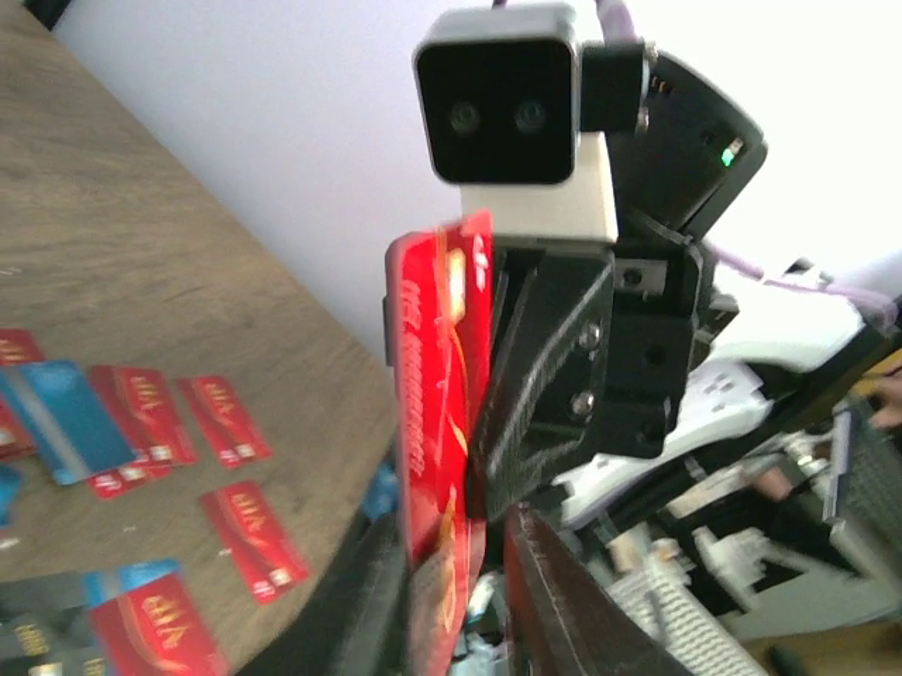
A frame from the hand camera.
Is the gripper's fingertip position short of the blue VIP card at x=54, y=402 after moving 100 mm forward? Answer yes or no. yes
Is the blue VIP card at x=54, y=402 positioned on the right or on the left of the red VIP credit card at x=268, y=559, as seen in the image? left
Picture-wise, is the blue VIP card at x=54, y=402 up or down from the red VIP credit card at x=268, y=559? up
